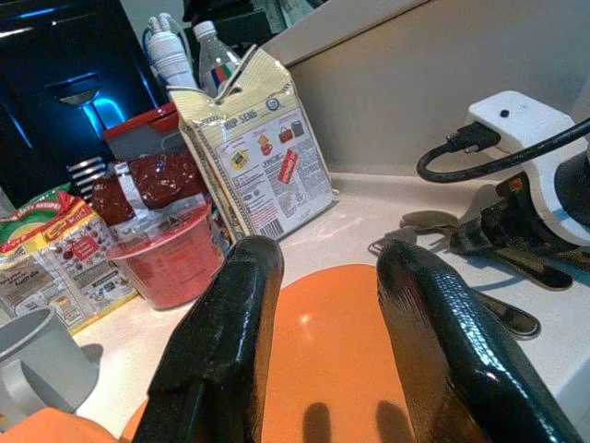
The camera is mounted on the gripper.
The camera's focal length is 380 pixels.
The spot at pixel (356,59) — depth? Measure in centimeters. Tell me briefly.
The distance between the lens and the spot at pixel (356,59) is 40.7 cm.
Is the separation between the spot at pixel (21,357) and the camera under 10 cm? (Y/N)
N.
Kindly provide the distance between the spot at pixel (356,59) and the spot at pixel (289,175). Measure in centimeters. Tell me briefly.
The distance from the spot at pixel (356,59) to the spot at pixel (289,175) is 15.9 cm.
